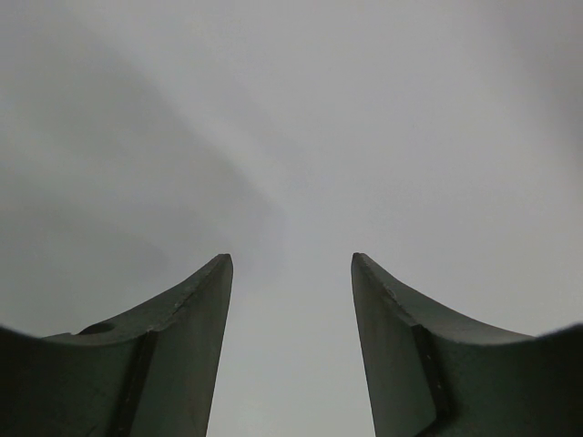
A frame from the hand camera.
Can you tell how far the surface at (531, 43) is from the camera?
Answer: 11 inches.
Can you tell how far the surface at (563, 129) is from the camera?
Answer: 11 inches.
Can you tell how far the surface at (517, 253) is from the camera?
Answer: 11 inches.
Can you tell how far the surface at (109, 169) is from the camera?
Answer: 8 inches.
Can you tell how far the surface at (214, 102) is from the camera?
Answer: 9 inches.
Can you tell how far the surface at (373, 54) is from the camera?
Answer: 10 inches.
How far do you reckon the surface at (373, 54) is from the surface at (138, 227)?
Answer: 7 inches.
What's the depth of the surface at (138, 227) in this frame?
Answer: 8 inches.
